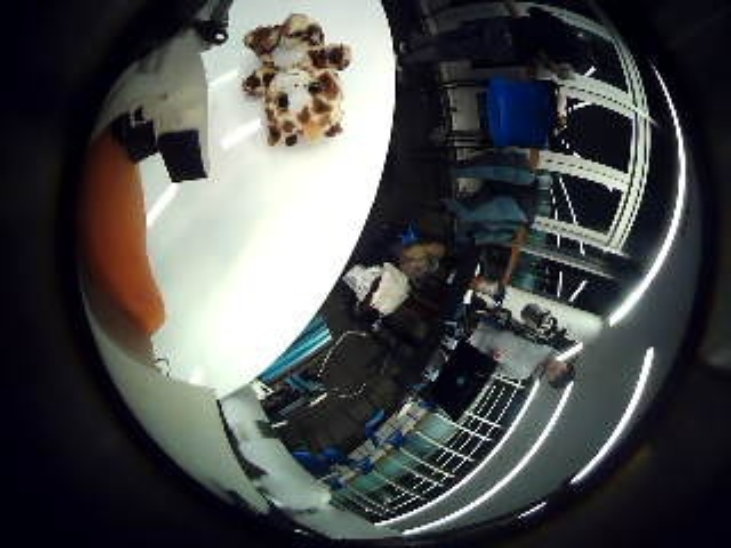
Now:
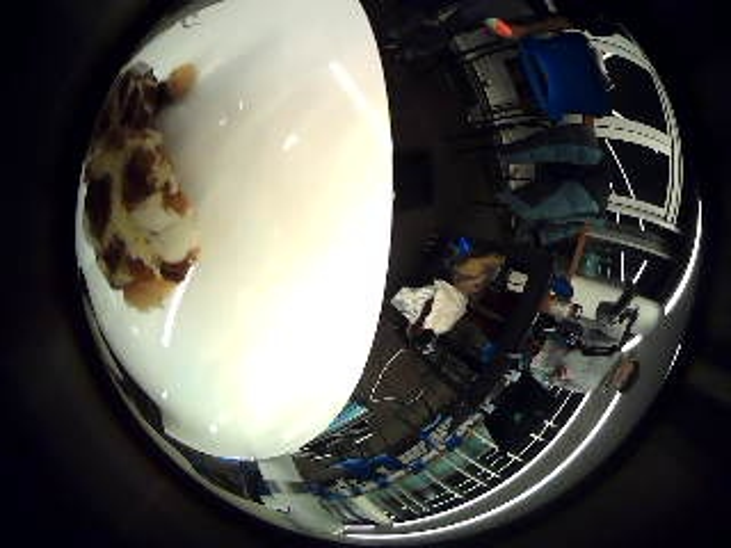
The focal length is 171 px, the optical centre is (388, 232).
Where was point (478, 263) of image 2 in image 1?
[421, 249]
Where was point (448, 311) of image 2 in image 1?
[393, 293]
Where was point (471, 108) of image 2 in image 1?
[436, 128]
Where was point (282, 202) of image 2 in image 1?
[350, 136]
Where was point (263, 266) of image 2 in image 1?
[335, 158]
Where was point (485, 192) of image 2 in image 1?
[434, 201]
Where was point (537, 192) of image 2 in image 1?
[477, 201]
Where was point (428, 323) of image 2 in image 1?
[375, 300]
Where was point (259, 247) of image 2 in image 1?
[336, 149]
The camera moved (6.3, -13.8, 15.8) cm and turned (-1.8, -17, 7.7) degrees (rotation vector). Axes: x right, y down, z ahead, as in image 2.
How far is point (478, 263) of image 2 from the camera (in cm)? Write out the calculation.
Same point in image 1: (421, 249)
Lens distortion: too large to triangulate
Depth by eye ≈ 84.5 cm
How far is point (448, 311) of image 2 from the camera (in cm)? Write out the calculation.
Same point in image 1: (393, 293)
Lens distortion: too large to triangulate
Depth by eye ≈ 100.9 cm
